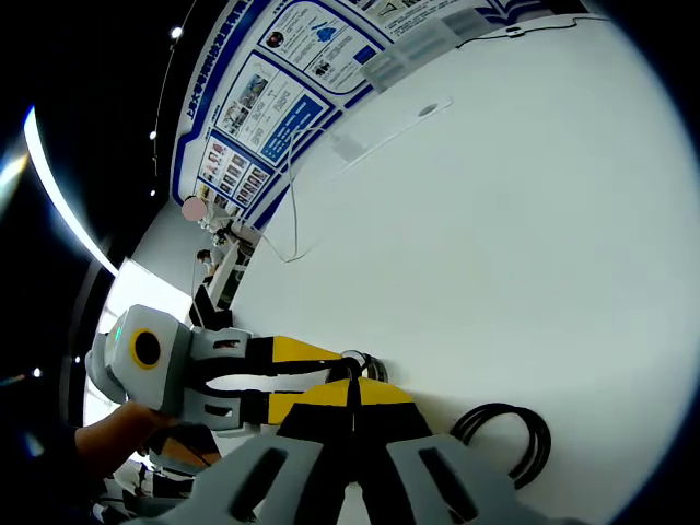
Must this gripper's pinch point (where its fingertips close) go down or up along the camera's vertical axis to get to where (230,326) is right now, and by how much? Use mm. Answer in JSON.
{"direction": "down", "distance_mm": 77}

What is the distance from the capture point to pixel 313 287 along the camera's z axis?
10.89 inches

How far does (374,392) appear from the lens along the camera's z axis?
0.090 metres

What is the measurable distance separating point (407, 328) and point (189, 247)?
450.5 centimetres

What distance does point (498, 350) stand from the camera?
9.4 cm

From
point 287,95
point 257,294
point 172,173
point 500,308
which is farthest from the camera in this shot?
point 172,173

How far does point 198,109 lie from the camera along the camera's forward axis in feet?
5.630

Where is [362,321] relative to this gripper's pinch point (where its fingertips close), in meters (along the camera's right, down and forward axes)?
(0.002, -0.022, 0.056)

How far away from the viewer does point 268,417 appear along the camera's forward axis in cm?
11.4

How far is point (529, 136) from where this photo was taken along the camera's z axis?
0.423 ft

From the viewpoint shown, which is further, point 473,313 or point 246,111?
point 246,111

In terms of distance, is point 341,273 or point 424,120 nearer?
point 341,273

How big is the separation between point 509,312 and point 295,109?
2406 millimetres

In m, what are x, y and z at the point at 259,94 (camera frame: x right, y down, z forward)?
(-0.922, -1.720, 1.629)

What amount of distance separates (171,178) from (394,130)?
412.6 centimetres

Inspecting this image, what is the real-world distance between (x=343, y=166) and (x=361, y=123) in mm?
275

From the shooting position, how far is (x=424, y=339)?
131 millimetres

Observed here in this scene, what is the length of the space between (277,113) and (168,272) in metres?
3.248

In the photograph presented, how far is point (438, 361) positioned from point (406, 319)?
0.040 m

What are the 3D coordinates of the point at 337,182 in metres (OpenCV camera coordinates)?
(-0.034, -0.176, 0.432)

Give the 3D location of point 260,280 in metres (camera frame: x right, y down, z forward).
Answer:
(-0.212, 0.021, 0.496)

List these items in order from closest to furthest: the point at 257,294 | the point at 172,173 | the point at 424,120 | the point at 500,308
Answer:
the point at 500,308 < the point at 424,120 < the point at 257,294 < the point at 172,173

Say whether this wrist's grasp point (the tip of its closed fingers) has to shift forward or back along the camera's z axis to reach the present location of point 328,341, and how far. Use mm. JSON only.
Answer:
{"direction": "forward", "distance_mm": 75}

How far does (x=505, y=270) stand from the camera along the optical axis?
0.110 metres

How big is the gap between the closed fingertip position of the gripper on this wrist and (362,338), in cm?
4.7

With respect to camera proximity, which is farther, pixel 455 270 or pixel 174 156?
pixel 174 156

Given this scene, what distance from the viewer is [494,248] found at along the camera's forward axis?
0.401ft
